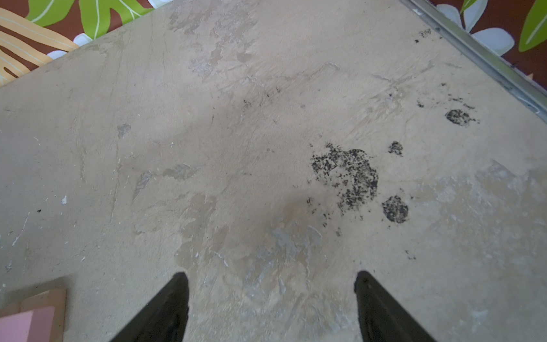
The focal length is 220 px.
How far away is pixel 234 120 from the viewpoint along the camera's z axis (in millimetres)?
220

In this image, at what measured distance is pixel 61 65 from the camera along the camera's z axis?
0.300m

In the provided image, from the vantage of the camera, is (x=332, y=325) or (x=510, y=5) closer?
(x=332, y=325)

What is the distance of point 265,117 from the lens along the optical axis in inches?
8.49

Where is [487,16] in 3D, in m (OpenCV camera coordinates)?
(0.246, -0.167, 0.246)

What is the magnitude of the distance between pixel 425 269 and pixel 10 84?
53.6cm

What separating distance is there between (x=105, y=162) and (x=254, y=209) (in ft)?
0.561

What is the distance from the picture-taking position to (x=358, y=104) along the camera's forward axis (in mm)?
204

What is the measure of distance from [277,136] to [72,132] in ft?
0.801

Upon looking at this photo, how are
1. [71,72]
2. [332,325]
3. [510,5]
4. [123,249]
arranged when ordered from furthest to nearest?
[71,72] → [510,5] → [123,249] → [332,325]

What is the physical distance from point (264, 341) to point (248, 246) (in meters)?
0.059

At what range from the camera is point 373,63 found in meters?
0.218

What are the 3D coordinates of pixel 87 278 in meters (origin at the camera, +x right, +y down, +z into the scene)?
(-0.159, 0.086, 0.189)

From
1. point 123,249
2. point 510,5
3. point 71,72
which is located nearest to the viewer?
point 123,249

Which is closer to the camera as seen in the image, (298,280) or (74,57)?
(298,280)

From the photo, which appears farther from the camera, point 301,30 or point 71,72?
point 71,72

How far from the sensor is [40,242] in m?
0.208

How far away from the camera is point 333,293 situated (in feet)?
0.518

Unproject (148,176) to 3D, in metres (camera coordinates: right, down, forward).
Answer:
(-0.122, 0.005, 0.214)

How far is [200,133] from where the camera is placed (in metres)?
0.222

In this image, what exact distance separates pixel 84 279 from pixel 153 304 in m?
0.171

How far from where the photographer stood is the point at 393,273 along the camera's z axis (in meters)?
0.156

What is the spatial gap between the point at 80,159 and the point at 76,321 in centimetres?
14.7
